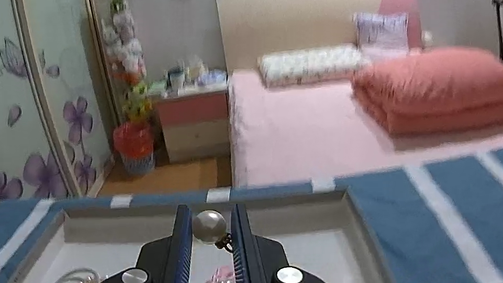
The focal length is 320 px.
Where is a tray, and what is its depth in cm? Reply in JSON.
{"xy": [359, 228], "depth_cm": 26.8}
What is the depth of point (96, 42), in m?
2.15
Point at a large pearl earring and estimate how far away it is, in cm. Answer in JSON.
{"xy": [210, 226], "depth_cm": 11.9}
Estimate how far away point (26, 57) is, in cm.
136.9
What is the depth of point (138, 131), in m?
2.05
